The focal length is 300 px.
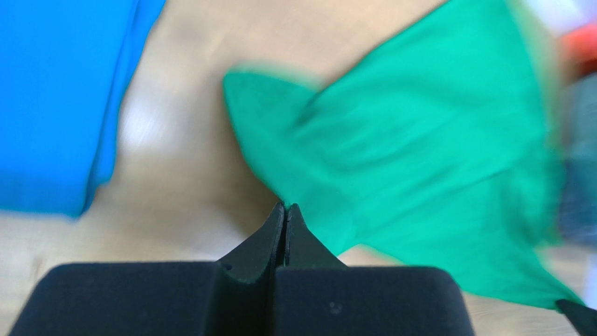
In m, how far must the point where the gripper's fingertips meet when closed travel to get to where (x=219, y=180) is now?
0.120

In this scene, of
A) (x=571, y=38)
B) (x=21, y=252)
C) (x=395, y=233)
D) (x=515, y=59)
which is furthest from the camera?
(x=571, y=38)

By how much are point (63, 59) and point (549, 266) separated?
0.733 m

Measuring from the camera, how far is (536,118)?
46.1 cm

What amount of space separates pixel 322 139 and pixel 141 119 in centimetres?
14.9

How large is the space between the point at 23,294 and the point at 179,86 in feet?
0.569

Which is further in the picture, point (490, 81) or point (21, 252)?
point (490, 81)

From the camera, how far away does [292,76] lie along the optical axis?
0.277 metres

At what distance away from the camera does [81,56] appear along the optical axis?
0.170m

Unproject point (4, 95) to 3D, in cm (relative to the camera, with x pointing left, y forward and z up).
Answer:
(15.3, 15.5, 4.0)

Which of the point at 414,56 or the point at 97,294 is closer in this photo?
the point at 97,294

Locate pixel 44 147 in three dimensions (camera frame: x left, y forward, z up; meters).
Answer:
(0.138, 0.162, 0.013)

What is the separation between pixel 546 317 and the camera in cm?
54.8

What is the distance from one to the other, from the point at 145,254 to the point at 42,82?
0.130m

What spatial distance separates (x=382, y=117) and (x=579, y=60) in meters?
0.508

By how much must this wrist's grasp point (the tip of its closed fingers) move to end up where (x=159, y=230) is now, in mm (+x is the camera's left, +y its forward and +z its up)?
(102, 82, -26)

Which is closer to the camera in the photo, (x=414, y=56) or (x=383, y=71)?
(x=383, y=71)

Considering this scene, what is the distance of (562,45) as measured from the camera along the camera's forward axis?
0.526m

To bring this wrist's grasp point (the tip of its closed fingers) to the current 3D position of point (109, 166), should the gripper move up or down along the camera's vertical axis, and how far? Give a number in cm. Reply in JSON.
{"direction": "up", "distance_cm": 2.2}

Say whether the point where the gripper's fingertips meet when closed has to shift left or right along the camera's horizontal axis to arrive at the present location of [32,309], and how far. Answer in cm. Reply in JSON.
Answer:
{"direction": "left", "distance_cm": 2.2}

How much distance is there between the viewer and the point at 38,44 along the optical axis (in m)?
0.162

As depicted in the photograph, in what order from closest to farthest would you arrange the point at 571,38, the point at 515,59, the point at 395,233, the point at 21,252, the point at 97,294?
the point at 97,294 < the point at 21,252 < the point at 395,233 < the point at 515,59 < the point at 571,38

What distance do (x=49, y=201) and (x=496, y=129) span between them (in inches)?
18.90

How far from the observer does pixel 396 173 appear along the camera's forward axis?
0.329m

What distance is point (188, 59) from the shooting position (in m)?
0.235

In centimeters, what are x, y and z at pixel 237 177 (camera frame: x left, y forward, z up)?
(5.4, 25.8, -0.4)

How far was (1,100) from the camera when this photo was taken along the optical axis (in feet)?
0.508
